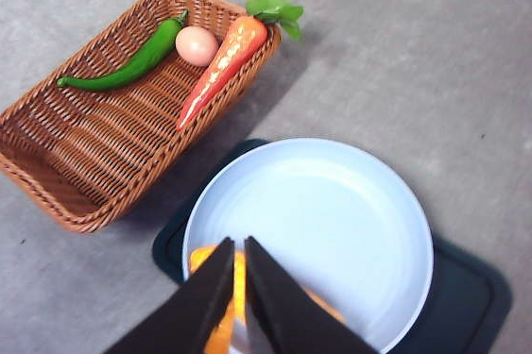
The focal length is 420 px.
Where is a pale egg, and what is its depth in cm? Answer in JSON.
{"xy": [197, 45], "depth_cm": 47.4}
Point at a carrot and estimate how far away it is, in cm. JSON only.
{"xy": [222, 69], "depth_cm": 43.2}
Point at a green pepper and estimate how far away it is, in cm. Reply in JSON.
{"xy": [127, 65], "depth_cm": 49.9}
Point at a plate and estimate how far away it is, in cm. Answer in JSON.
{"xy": [324, 223], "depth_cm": 37.9}
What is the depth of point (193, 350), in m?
0.069
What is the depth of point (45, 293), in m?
0.394
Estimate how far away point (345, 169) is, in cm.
39.1
